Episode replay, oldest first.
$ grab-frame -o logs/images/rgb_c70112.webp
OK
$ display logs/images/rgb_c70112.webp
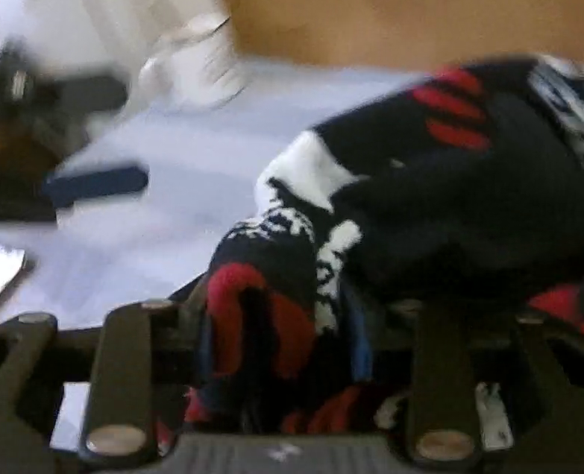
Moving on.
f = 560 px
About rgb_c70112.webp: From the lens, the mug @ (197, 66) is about 63.8 centimetres away.
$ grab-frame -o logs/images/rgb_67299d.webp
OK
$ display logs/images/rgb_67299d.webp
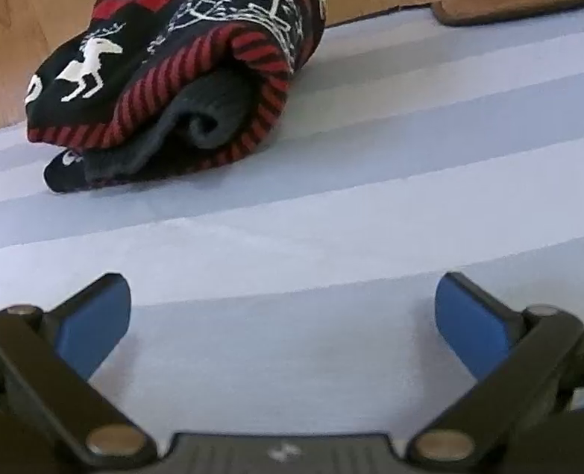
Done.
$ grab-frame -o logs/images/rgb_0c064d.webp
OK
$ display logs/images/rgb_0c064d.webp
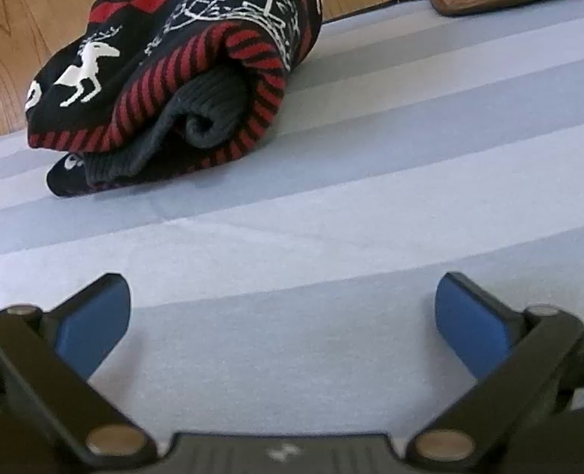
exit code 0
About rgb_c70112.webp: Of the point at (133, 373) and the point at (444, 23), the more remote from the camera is the point at (444, 23).
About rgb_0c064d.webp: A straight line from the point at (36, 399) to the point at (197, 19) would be 24.0 centimetres long.
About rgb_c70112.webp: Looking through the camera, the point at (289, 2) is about 55.0 centimetres away.
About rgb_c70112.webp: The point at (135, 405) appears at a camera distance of 6.8 centimetres.
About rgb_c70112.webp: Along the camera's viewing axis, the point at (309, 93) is 62.0 centimetres out.
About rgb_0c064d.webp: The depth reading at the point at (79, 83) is 27.4 centimetres.
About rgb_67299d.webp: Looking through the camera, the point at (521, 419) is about 6.6 centimetres away.
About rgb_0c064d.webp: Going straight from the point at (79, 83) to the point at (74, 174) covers 6.3 centimetres.
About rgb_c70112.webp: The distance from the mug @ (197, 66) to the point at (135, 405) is 62.0 centimetres.
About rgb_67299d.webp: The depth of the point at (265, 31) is 24.9 centimetres.
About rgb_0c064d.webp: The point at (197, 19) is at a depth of 26.5 centimetres.
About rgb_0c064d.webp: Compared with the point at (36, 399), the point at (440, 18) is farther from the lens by 31.6 centimetres.
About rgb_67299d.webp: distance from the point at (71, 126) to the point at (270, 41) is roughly 11.3 centimetres
